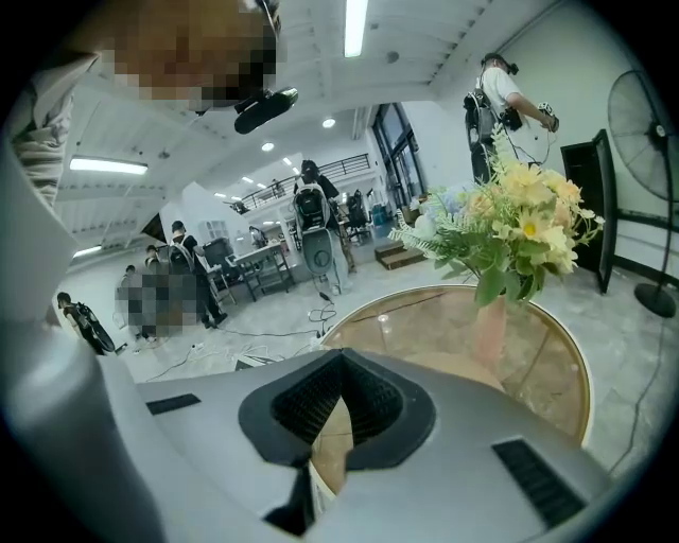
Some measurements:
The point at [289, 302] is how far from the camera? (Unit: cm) 201 cm
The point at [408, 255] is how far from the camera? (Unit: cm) 208 cm
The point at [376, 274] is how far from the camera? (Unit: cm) 207 cm
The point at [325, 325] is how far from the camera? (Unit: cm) 130 cm
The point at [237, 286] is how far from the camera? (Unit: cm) 281 cm
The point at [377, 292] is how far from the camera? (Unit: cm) 160 cm
